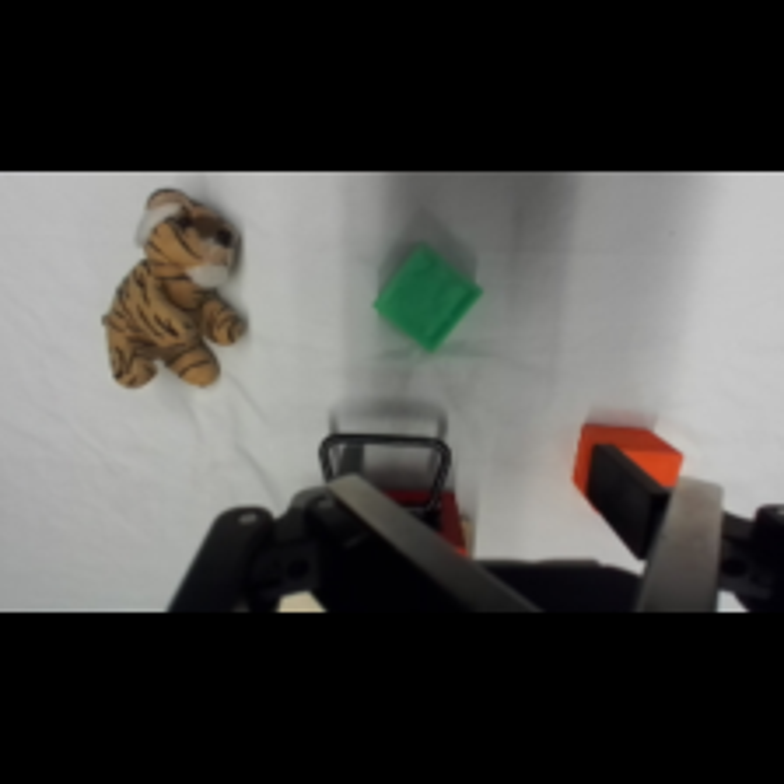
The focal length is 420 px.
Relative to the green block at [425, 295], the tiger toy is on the left in the image.
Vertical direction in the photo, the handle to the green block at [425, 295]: up.
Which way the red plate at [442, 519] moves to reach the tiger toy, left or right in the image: left.
